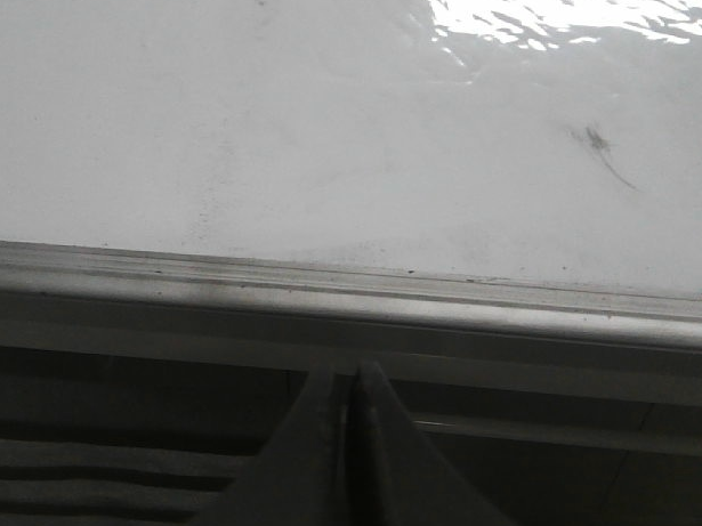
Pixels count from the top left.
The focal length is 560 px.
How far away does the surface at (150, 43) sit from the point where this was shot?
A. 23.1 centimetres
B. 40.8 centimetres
A
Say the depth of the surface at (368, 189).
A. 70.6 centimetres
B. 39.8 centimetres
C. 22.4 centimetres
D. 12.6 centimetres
C
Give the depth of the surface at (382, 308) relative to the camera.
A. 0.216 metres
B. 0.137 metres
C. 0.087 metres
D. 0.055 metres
A
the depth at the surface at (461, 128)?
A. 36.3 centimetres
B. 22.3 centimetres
B
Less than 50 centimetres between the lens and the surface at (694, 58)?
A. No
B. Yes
B
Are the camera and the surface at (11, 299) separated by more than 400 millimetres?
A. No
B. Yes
A
